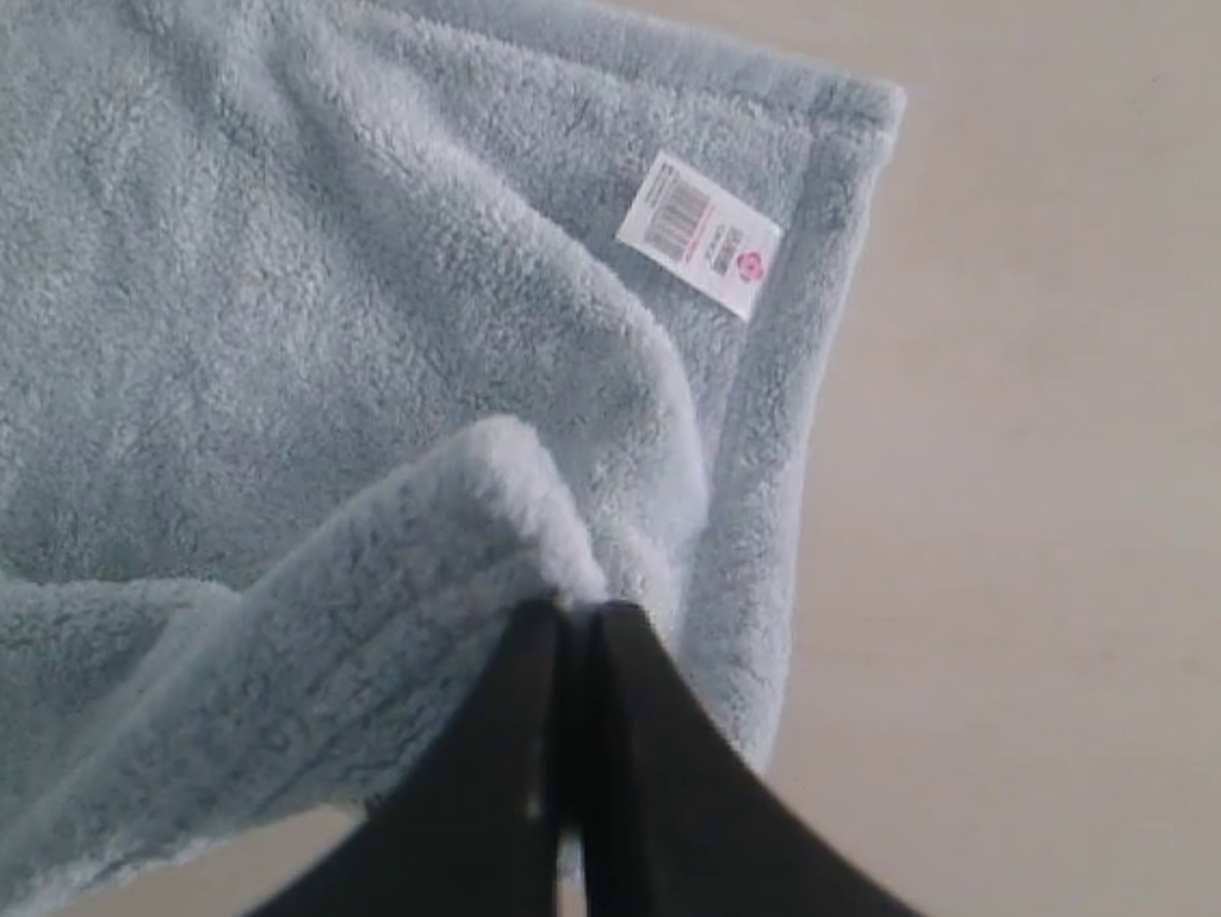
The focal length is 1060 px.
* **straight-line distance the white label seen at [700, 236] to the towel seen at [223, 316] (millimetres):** 140
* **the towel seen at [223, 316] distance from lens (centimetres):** 29.9
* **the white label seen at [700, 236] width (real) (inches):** 1.2
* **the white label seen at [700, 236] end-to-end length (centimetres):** 4.6
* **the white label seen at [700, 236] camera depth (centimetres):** 31.8
